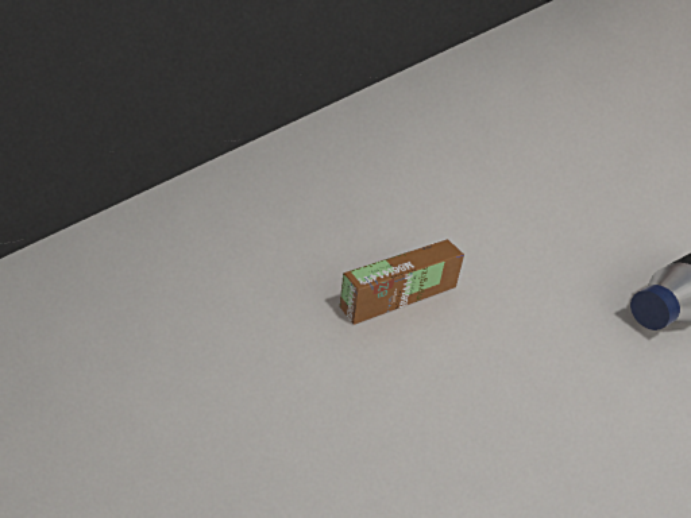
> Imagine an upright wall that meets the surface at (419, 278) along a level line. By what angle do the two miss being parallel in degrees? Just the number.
0
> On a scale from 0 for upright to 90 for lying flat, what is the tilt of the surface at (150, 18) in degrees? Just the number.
0
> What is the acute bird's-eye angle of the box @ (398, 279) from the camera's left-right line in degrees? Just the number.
30
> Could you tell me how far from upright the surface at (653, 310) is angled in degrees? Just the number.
0
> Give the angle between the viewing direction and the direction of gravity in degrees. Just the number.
50
